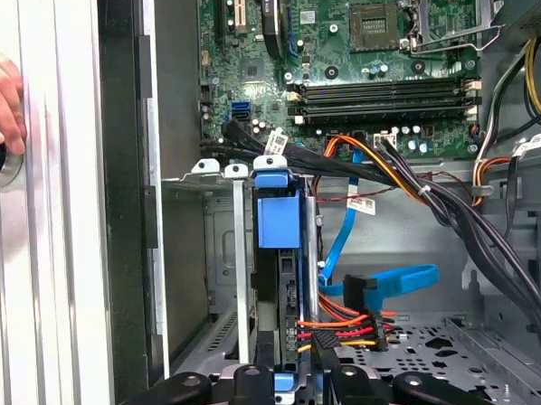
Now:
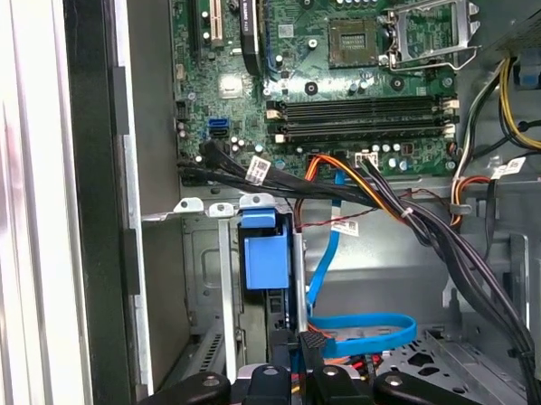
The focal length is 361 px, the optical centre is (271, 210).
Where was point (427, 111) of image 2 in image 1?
[448, 94]
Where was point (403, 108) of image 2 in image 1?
[423, 90]
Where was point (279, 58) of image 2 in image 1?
[300, 43]
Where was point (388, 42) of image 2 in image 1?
[409, 26]
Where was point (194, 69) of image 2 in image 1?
[218, 55]
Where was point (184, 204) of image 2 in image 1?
[201, 165]
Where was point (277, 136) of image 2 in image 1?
[296, 118]
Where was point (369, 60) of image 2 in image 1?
[390, 43]
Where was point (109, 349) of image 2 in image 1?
[128, 298]
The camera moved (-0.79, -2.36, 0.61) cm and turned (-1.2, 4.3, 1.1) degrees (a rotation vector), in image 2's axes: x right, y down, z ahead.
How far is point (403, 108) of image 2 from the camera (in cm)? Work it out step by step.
Match in image 1: (423, 90)
Lens distortion: small
Corrected for the turn = (423, 90) rotated by (1.2, -4.3, -1.1) degrees = (391, 82)
Shift in y = 82 − 108 = -26 px
Pixels from centre = 82 − 210 = -128 px
Depth = (focal length × move down − pixels from centre × move ahead) ÷ shift = (361 × (-2.36) − (-128) × 0.61) ÷ (-26) = (-851.96 − (-78.08)) ÷ (-26) = -773.88 ÷ (-26) = 29.8 cm
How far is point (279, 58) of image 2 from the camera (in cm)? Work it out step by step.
Match in image 1: (300, 43)
Lens distortion: small
Corrected for the turn = (300, 43) rotated by (1.2, -4.3, -1.1) degrees = (270, 34)
Shift in y = 34 − 58 = -24 px
Pixels from centre = 34 − 210 = -176 px
Depth = (focal length × move down − pixels from centre × move ahead) ÷ shift = (361 × (-2.36) − (-176) × 0.61) ÷ (-24) = (-851.96 − (-107.36)) ÷ (-24) = -744.6 ÷ (-24) = 31.0 cm
